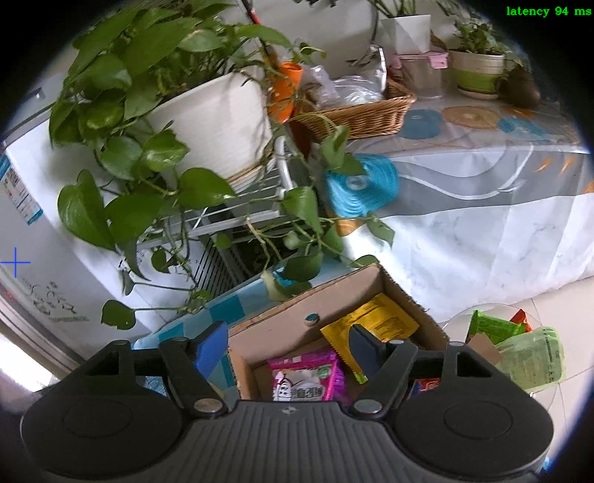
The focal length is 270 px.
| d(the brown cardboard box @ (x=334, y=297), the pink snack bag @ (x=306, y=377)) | 95 mm. |
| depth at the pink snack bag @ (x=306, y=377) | 241 mm. |
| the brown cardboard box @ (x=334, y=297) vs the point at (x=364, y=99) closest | The brown cardboard box @ (x=334, y=297). |
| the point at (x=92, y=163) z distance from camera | 344 mm. |
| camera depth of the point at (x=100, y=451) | 33 mm. |
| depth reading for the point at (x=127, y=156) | 234 mm. |
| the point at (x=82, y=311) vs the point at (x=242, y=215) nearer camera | The point at (x=242, y=215). |
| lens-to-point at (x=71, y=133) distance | 193 mm. |
